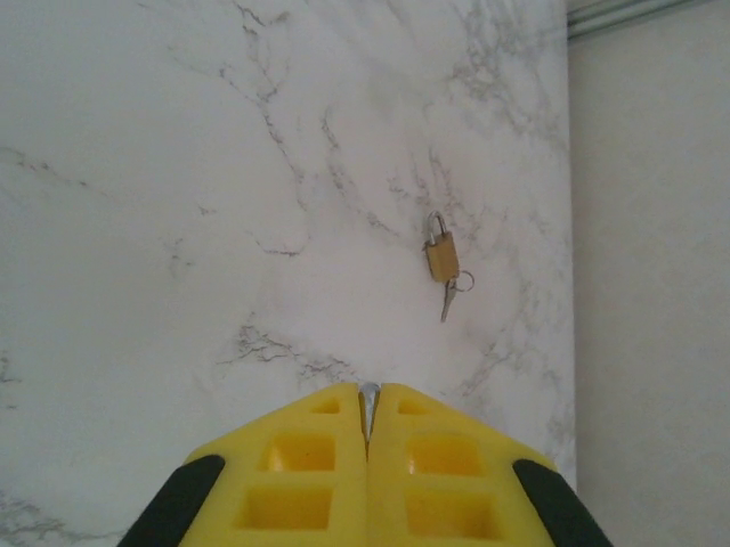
The length of the brass padlock is about 0.044 m.
The distance from the camera to the brass padlock is 0.276 m.
Measured point to point, the brass padlock located at <439, 245> and the key located at <449, 284> are 0.037 m apart.
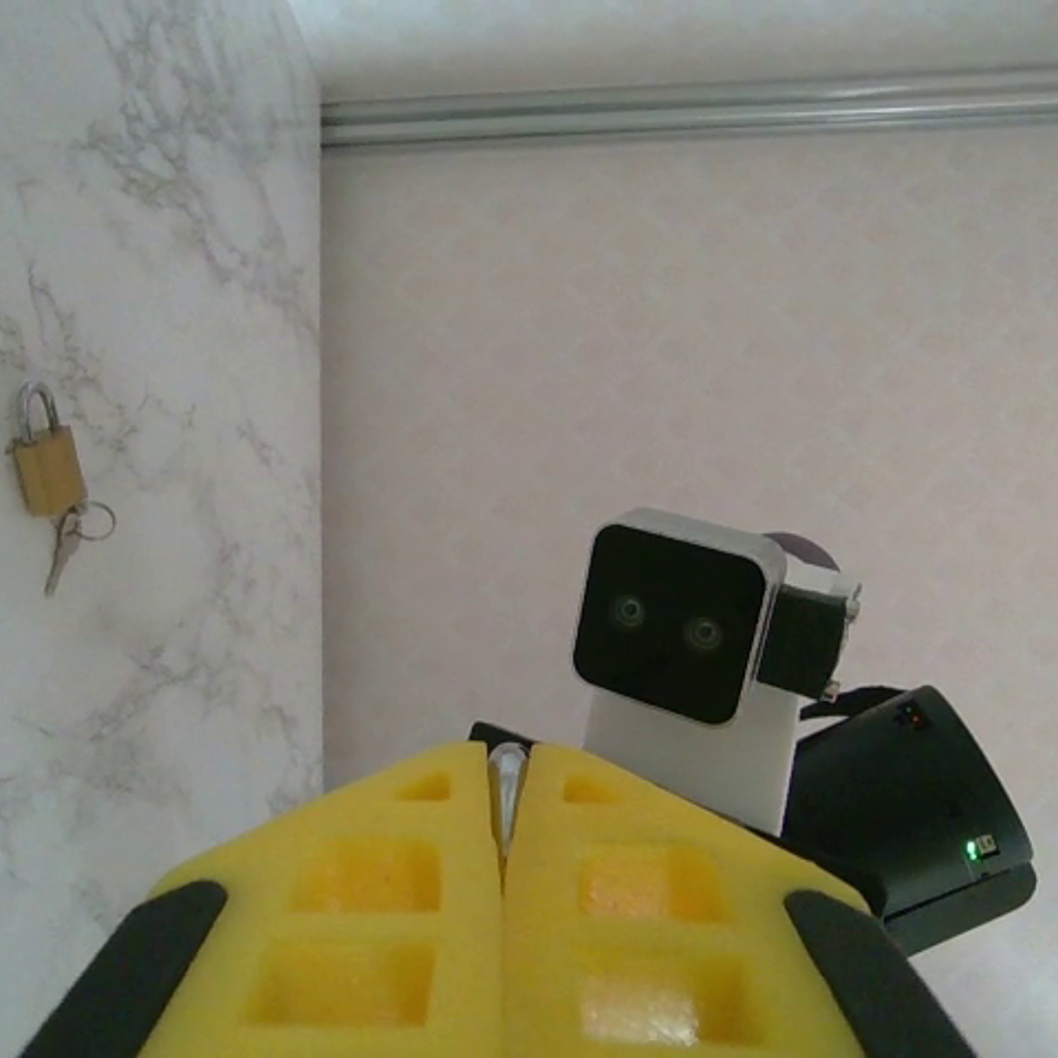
The distance from the camera to the brass padlock is 0.284 m.
Measured point to point, the key located at <69, 530> and the brass padlock located at <49, 472> are 0.032 m apart.
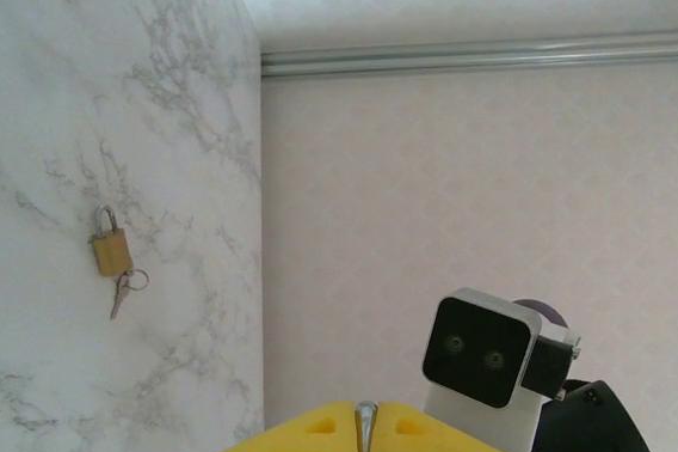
The distance from the camera to the key located at <121, 286> is 0.307 m.
Measured point to point, the brass padlock located at <111, 246> and the key located at <121, 286> are 0.034 m apart.
